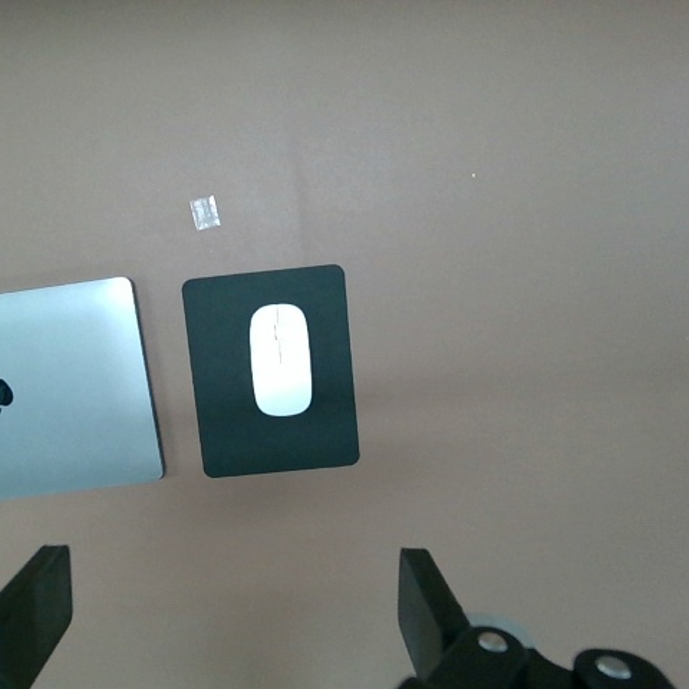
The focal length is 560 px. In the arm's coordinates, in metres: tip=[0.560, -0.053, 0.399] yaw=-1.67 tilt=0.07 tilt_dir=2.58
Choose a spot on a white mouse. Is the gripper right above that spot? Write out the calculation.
White mouse: at (282, 355)
Spot straight below the gripper: (273, 352)
Offset right in the picture: about 0.007 m
Offset up in the picture: about -0.003 m
Picture right, in the arm's axes = (cos(yaw), sin(yaw)) = (cos(-1.67), sin(-1.67)) = (-0.099, -0.995)
Picture up, in the arm's axes = (-sin(yaw), cos(yaw)) = (0.995, -0.099)
Move = offset right * picture right + offset up * picture up = 0.007 * (-0.099, -0.995) + (-0.003) * (0.995, -0.099) = (-0.004, -0.007) m
Goal = tip + move = (0.560, -0.053) + (-0.004, -0.007) = (0.556, -0.060) m
Distance to move = sqrt((-0.004)^2 + (-0.007)^2) = 0.008 m
Lined up (within 0.02 m)? 0.008 < 0.02, so yes
